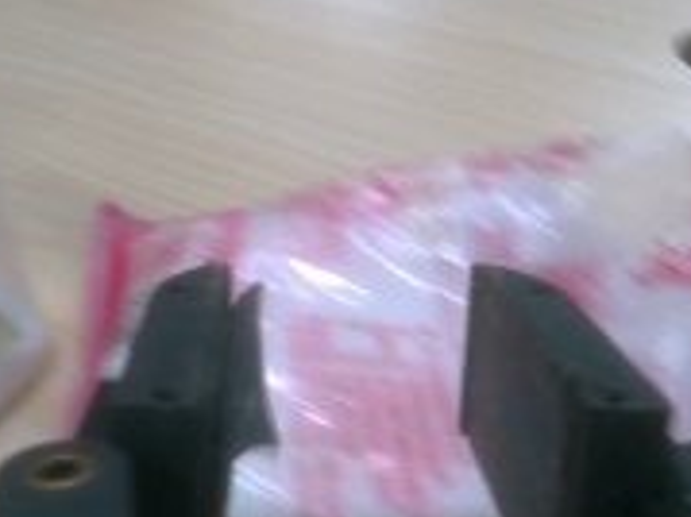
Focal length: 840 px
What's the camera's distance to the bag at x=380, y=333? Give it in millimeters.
194mm

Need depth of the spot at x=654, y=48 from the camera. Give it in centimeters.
39.2cm

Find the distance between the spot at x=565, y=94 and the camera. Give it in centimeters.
36.5cm

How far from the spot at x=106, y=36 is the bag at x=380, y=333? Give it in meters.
0.293m

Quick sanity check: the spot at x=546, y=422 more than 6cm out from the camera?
yes

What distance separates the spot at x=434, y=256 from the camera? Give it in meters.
0.212m

